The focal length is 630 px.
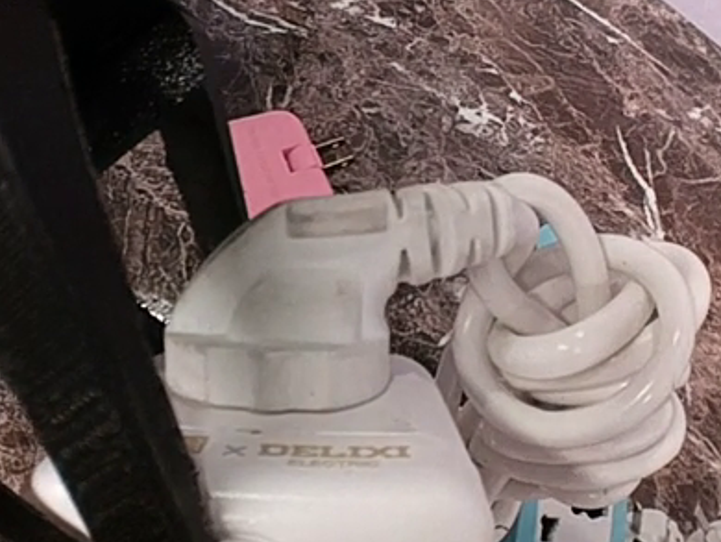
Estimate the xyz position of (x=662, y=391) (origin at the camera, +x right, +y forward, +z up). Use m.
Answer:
(0.055, 0.106, -0.022)

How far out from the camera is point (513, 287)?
4.32 inches

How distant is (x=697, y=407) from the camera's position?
292 mm

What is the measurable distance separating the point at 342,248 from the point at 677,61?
1.407ft

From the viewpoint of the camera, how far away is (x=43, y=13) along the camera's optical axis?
47mm

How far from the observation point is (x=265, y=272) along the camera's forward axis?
8.5cm

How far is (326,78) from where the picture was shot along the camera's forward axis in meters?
0.35

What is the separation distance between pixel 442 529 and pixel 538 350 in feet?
0.16

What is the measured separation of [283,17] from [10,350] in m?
0.36

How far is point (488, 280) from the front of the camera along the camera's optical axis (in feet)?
0.36

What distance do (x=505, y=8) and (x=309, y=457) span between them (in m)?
0.40

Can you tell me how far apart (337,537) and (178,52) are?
0.09 meters

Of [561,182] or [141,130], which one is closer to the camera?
[141,130]

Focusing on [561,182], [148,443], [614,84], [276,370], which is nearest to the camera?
[148,443]

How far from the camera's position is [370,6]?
0.38 m

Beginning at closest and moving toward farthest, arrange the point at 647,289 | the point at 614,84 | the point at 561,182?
the point at 647,289 → the point at 561,182 → the point at 614,84

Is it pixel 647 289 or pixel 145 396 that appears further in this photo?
pixel 647 289

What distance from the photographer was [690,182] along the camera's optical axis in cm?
35.8

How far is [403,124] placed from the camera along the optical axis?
0.34m

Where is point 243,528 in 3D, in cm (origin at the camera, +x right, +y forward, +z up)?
(-1.2, 6.2, -2.7)

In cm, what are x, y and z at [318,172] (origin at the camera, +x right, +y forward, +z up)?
(-2.0, 30.3, 4.7)

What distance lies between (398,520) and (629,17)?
0.46 meters
